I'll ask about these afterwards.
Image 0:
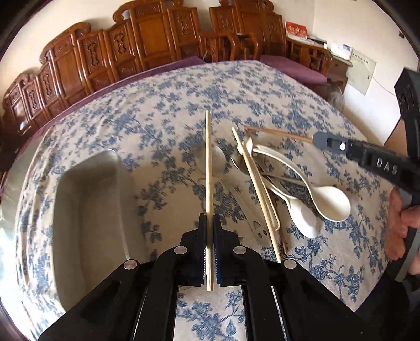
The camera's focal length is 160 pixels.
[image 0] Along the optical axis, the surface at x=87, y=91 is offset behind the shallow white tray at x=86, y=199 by 617 millimeters.
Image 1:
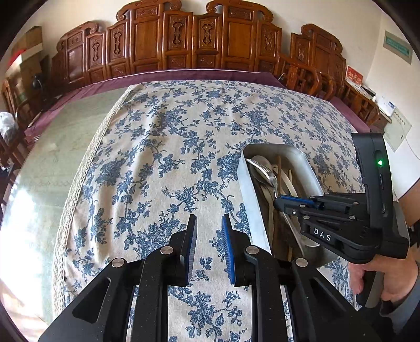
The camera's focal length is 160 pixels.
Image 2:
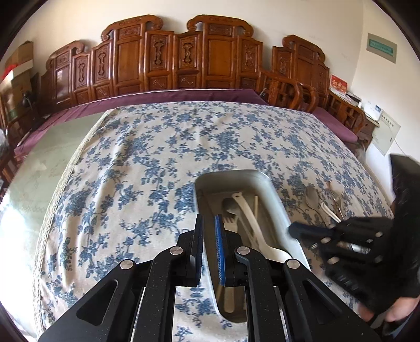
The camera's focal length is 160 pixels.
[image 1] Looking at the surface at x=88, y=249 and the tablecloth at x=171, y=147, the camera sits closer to the surface at x=88, y=249.
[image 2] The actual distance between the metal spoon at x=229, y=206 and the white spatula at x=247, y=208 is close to 36 millimeters.
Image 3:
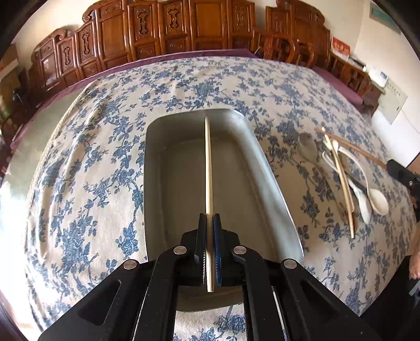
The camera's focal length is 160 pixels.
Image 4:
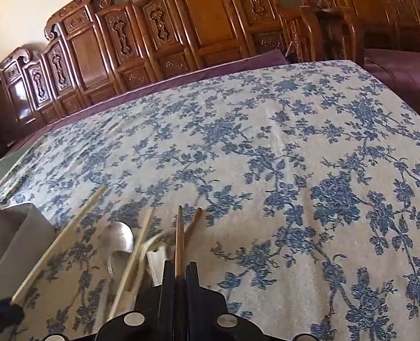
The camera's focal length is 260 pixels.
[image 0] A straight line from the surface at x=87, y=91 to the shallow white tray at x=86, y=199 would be 1182 millimeters long.
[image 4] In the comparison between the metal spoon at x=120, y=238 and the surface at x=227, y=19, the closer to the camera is the metal spoon at x=120, y=238.
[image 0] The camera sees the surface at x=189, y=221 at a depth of 187 millimeters.
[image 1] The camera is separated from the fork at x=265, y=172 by 245 millimeters.
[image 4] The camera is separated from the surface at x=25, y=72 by 1344 millimeters.
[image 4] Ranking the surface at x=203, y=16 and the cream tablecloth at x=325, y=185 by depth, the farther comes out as the surface at x=203, y=16.
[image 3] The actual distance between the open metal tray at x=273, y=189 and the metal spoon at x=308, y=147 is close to 151 millimeters.
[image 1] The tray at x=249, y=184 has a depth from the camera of 218 millimeters.
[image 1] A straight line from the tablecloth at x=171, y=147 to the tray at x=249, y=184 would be 181 millimeters long.
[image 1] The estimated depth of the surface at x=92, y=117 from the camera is 391 millimeters.
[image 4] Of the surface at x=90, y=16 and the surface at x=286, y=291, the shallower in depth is the surface at x=286, y=291.
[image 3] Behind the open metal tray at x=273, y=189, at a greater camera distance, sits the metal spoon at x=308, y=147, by 86 millimeters.
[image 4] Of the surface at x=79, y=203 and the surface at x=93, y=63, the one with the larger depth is the surface at x=93, y=63.
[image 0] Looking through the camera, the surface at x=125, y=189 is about 176 millimeters away.
